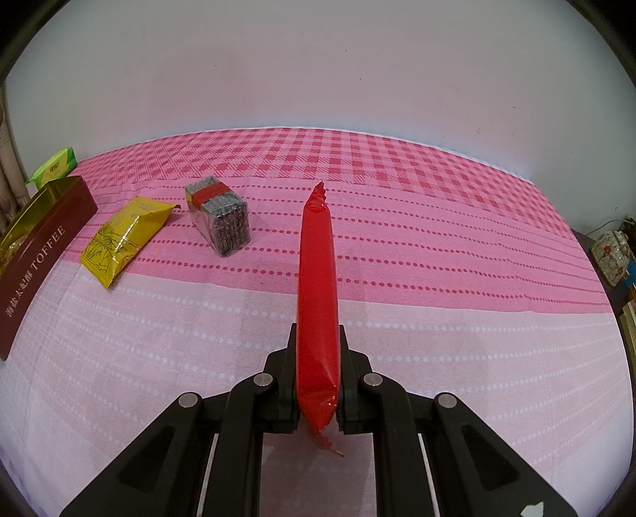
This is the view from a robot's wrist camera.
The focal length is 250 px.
Seen from the camera, the surface at (214, 206) lies at a depth of 6 inches.
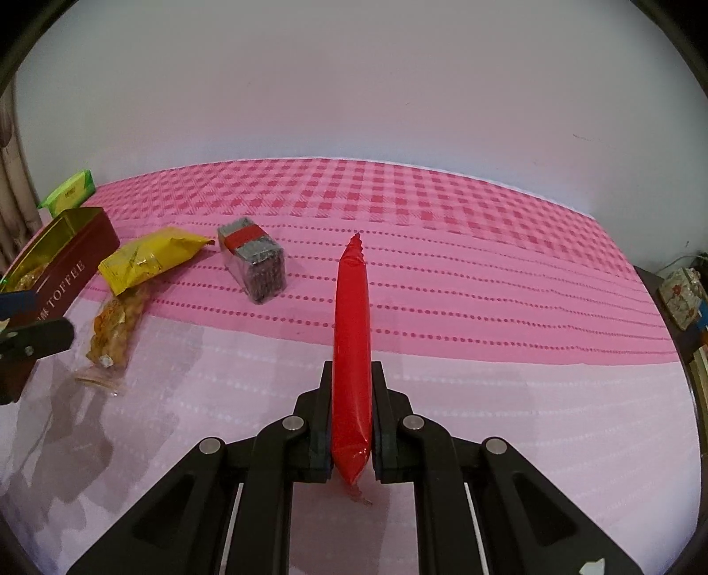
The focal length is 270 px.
Seen from the camera, the surface at (237, 365) lies at a depth of 6 inches.
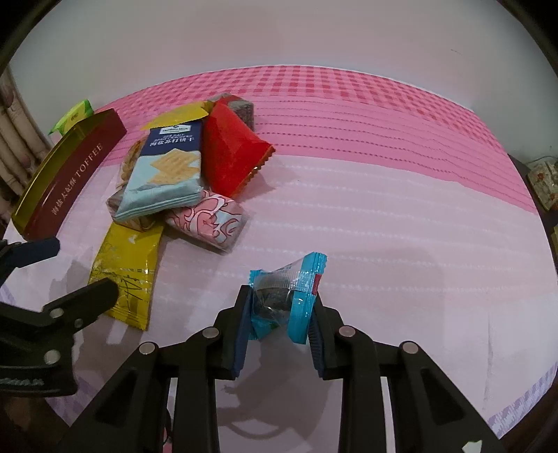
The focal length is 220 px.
Seen from the camera, the surface at (359, 243) lies at a depth of 6 inches.
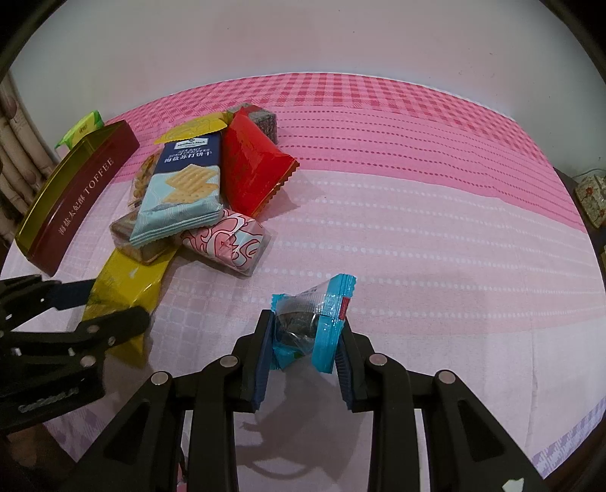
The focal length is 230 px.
Seen from the camera, the surface at (105, 274) lies at a depth of 5 inches.
